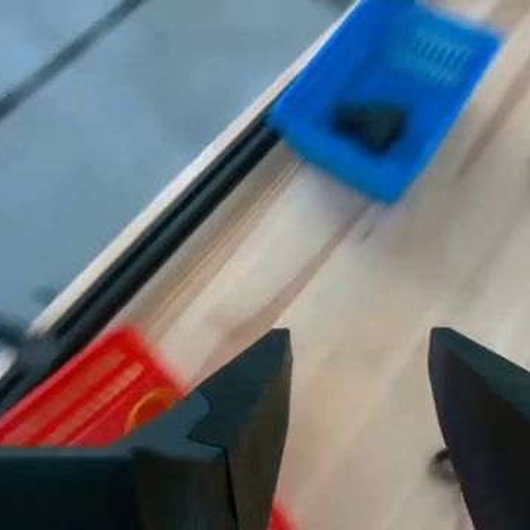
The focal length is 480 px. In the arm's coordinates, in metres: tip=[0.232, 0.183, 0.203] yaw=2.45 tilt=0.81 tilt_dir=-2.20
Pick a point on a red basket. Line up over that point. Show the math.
Red basket: at (115, 387)
Where the gripper would land: (364, 447)
Offset right in the image ≈ -0.158 m
Offset up in the image ≈ 0.035 m
Image right, in the arm's axes = (cos(yaw), sin(yaw)) = (cos(2.45), sin(2.45)) = (-0.770, 0.638)
Image up, in the arm's axes = (-sin(yaw), cos(yaw)) = (-0.638, -0.770)
Move = offset right * image right + offset up * image up = -0.158 * (-0.770, 0.638) + 0.035 * (-0.638, -0.770) = (0.099, -0.128) m
New position = tip + move = (0.232, 0.183) + (0.099, -0.128) = (0.331, 0.055) m
Distance to move = sqrt(0.099^2 + (-0.128)^2) = 0.162 m
Lined up before the move (within 0.02 m)? 0.162 >= 0.02, so no
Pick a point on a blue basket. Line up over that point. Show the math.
Blue basket: at (405, 58)
Where the gripper would land: (364, 447)
Offset right in the image ≈ 0.047 m
Offset up in the image ≈ 0.308 m
Image right, in the arm's axes = (cos(yaw), sin(yaw)) = (cos(2.45), sin(2.45)) = (-0.770, 0.638)
Image up, in the arm's axes = (-sin(yaw), cos(yaw)) = (-0.638, -0.770)
Move = offset right * image right + offset up * image up = 0.047 * (-0.770, 0.638) + 0.308 * (-0.638, -0.770) = (-0.233, -0.207) m
New position = tip + move = (0.232, 0.183) + (-0.233, -0.207) = (-0.001, -0.024) m
Distance to move = sqrt((-0.233)^2 + (-0.207)^2) = 0.312 m
Lined up before the move (within 0.02 m)? 0.312 >= 0.02, so no
